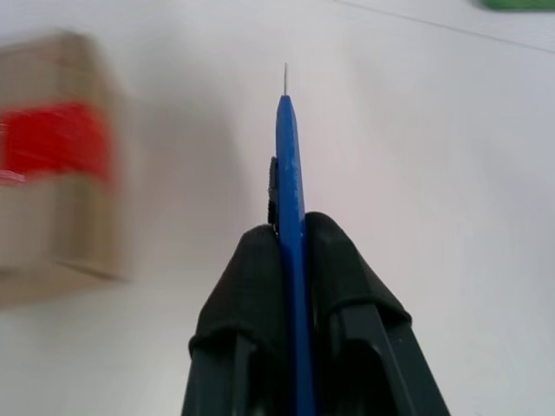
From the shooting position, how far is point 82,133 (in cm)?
18.2

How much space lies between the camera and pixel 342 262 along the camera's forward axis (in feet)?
0.222

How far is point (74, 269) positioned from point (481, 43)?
31.5 cm

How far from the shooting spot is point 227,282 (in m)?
0.065

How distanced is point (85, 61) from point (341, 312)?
21.9 centimetres

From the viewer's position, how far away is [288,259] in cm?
7.3

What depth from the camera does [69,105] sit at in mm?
186

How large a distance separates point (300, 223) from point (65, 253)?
131 millimetres

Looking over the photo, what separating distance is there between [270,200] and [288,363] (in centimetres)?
4.4

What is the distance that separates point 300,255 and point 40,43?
0.233m

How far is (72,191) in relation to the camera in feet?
0.558

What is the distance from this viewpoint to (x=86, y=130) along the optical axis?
183 millimetres

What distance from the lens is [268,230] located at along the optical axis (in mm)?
81

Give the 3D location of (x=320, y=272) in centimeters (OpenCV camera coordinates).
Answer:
(1.0, 1.3, 6.7)

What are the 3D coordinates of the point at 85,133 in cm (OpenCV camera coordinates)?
(-9.9, -3.9, 18.2)

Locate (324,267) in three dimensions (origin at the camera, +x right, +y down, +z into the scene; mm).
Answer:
(11, 12, 67)

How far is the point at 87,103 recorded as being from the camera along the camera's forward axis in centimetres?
19.0
